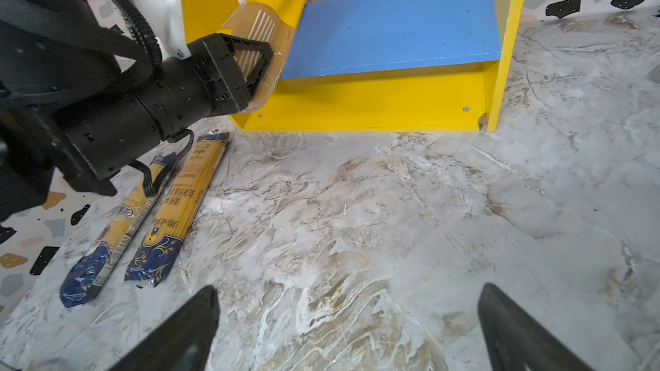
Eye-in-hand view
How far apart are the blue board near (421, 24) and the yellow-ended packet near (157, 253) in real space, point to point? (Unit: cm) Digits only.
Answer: 54.5
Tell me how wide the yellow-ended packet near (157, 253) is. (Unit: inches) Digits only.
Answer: 2.7
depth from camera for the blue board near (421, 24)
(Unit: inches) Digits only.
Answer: 15.4
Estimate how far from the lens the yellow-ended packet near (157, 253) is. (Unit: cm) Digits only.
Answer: 44.0
